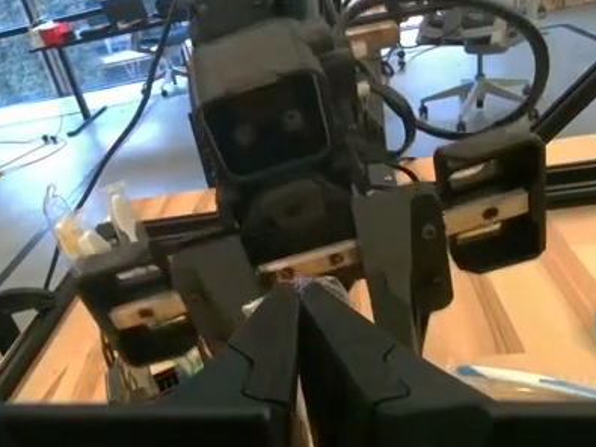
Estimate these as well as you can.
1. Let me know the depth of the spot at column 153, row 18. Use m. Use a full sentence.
Relative to the camera, the spot at column 153, row 18 sits at a depth of 3.43 m.
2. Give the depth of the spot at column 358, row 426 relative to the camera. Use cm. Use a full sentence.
The spot at column 358, row 426 appears at a camera distance of 7 cm.
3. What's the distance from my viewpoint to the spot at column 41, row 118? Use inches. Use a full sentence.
The spot at column 41, row 118 has a depth from the camera of 171 in.
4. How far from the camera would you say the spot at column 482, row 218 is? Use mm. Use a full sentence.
The distance between the lens and the spot at column 482, row 218 is 199 mm.
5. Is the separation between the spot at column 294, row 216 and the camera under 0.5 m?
yes
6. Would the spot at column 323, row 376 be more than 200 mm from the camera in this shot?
no
